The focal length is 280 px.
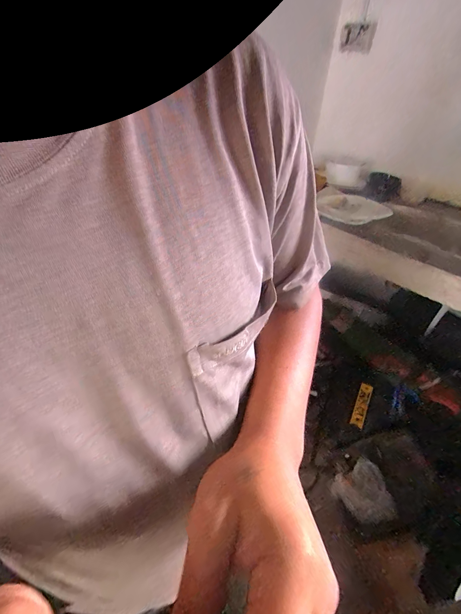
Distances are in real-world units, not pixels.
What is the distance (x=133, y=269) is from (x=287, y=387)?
0.16m

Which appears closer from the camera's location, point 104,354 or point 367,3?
point 104,354

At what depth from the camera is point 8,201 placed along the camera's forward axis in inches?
4.73

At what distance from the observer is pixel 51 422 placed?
14.5 centimetres

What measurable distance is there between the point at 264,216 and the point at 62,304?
13.5 centimetres

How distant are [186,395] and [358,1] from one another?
57.04 inches

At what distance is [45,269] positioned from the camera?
0.13 meters

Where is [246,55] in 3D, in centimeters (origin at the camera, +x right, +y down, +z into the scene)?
(0.9, -15.1, 16.6)

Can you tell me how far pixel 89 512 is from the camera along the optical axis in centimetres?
16.9

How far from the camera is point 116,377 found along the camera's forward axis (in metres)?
0.15

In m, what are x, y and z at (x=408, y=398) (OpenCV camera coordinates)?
(0.734, 0.379, 1.136)

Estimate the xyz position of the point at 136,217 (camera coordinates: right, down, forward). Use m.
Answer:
(-0.048, -0.046, 0.142)

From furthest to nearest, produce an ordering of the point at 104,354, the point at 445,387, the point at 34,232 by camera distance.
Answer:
the point at 445,387
the point at 104,354
the point at 34,232

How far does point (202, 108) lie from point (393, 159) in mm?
1175

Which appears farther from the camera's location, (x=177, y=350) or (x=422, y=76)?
(x=422, y=76)

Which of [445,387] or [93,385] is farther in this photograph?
[445,387]

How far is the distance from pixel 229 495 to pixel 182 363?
0.253 ft

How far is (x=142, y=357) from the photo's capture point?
0.15 metres

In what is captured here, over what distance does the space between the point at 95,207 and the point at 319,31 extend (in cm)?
150.5

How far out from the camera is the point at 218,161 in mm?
168

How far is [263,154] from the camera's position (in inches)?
7.11

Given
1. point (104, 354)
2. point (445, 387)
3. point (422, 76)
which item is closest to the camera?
point (104, 354)

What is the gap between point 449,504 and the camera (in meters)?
0.84
